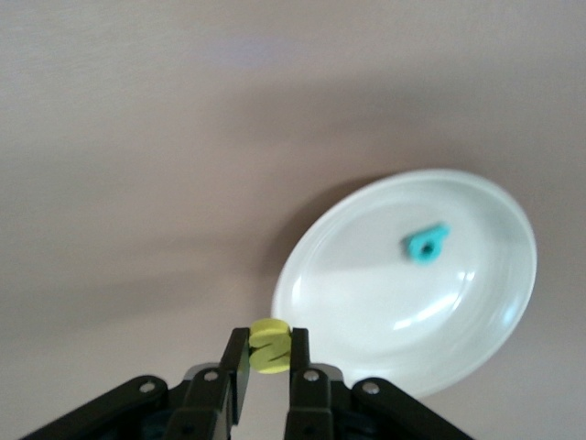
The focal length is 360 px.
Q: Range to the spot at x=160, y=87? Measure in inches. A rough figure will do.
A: Looks like 8 inches.
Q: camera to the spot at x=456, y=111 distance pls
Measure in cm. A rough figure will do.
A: That's 23 centimetres.
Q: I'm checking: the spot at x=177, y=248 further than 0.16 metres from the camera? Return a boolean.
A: true
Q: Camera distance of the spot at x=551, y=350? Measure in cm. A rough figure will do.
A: About 33 centimetres from the camera.
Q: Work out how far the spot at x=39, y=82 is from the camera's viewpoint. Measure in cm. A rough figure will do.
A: That's 20 centimetres.
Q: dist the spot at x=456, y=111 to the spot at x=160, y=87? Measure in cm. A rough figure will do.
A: The distance is about 19 centimetres.
